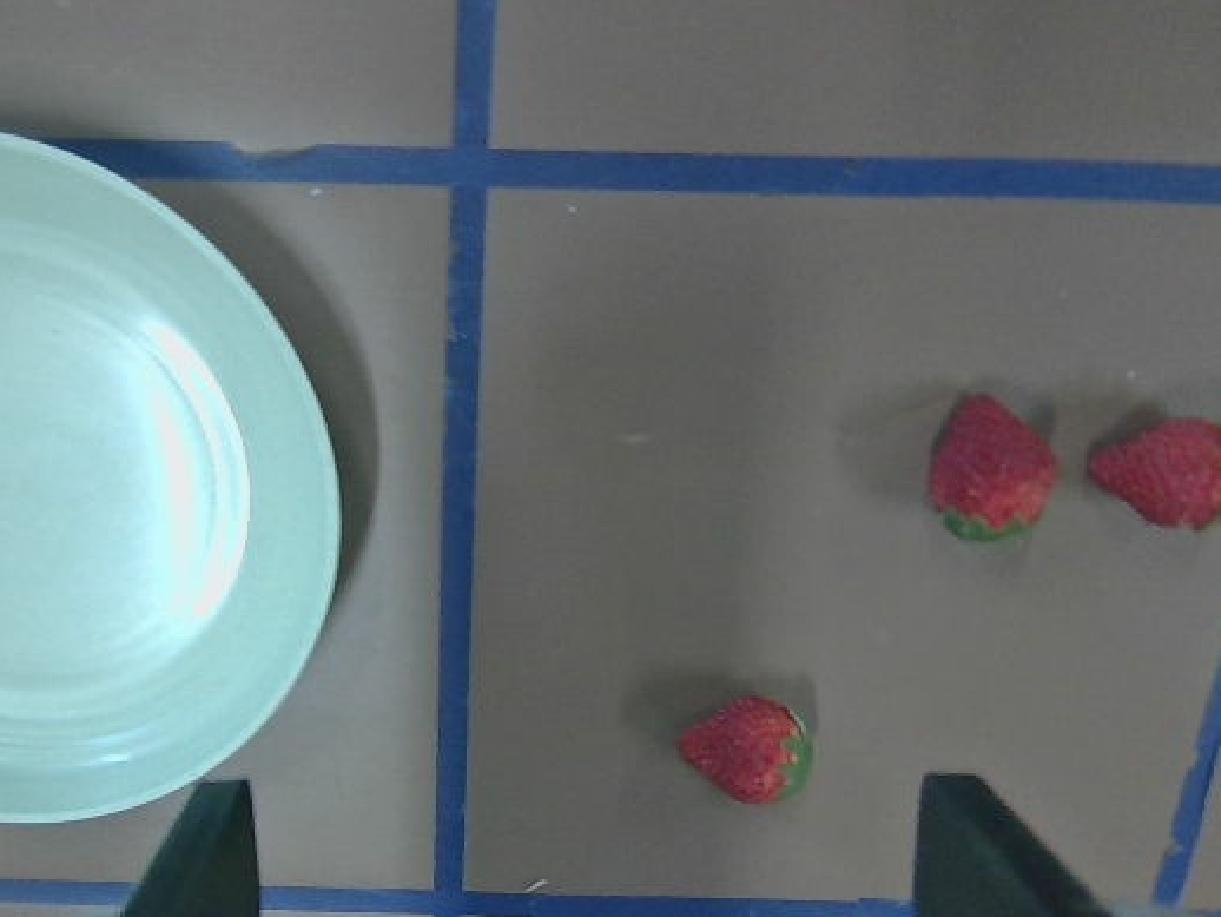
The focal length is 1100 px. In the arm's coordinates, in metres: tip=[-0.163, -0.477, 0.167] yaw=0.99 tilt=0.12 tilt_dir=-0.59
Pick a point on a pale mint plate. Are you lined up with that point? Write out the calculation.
Pale mint plate: at (38, 491)
Spot straight below the gripper: (555, 483)
Error right in the image ≈ -0.148 m
Error up in the image ≈ 0.002 m
Image right, in the arm's axes = (cos(yaw), sin(yaw)) = (cos(0.99), sin(0.99)) = (0.549, 0.836)
Image up, in the arm's axes = (-sin(yaw), cos(yaw)) = (-0.836, 0.549)
Move = error right × image right + error up × image up = -0.148 × (0.549, 0.836) + 0.002 × (-0.836, 0.549) = (-0.083, -0.123) m
New position = tip + move = (-0.163, -0.477) + (-0.083, -0.123) = (-0.246, -0.600) m
Length of the move = √((-0.083)² + (-0.123)²) = 0.148 m
Lined up (within 0.02 m)? 0.148 ≥ 0.02, so no
